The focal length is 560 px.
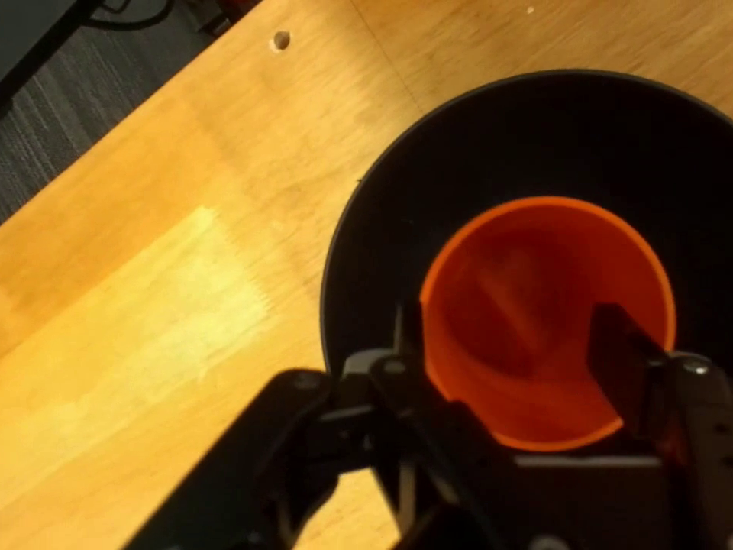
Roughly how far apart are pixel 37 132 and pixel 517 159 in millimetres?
1441

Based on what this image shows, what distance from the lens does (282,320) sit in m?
0.301

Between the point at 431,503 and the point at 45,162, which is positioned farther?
the point at 45,162

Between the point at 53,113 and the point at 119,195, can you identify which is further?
the point at 53,113

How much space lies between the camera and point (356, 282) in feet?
0.710

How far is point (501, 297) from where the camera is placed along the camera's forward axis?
0.754 ft

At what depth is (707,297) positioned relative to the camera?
0.199 meters

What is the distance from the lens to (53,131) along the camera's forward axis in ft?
4.431

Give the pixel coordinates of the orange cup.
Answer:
[540,329]

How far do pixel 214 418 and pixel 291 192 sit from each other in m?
0.132

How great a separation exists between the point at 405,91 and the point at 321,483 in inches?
8.11

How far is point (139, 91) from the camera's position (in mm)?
1265

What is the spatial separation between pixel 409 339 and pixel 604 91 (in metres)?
0.114

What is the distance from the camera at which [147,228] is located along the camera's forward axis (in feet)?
1.070

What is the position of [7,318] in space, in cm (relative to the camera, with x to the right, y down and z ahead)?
(-22.0, 2.7, 36.4)

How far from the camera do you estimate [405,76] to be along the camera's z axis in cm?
27.2

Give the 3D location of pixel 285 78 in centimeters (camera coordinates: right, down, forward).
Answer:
(-4.1, -10.1, 29.3)

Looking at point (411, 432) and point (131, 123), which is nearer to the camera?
point (411, 432)
